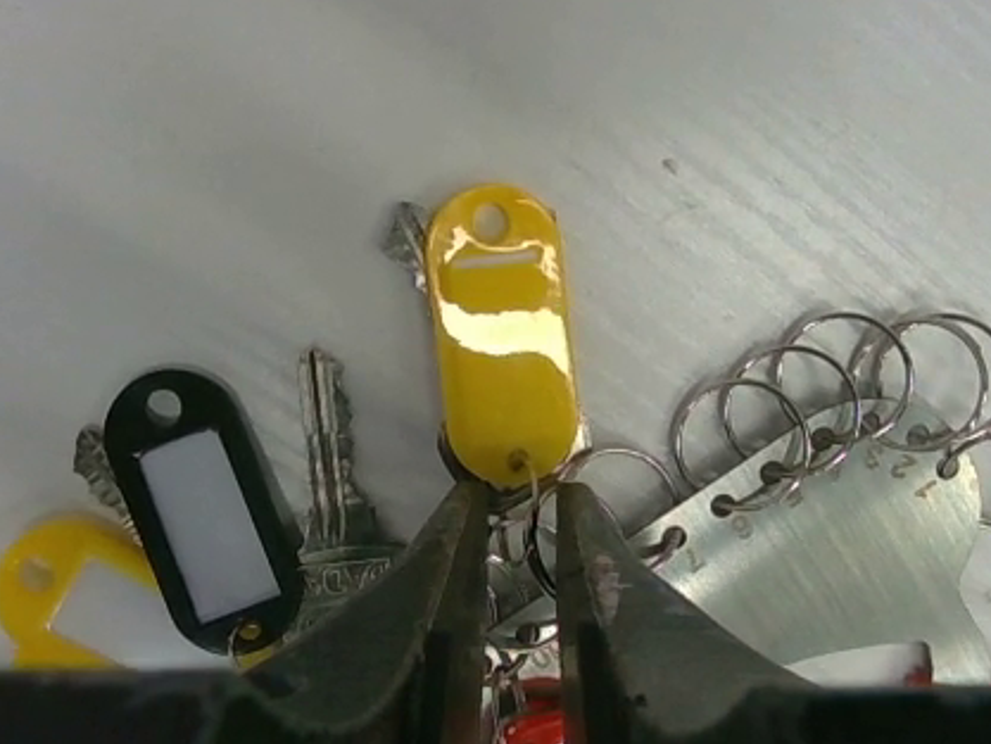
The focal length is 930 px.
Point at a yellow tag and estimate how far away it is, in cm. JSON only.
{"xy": [500, 305], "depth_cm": 14.8}
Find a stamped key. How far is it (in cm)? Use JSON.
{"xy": [345, 547], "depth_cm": 15.6}
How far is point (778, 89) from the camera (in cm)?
15.0
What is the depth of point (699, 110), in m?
0.149
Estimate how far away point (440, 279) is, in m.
0.147
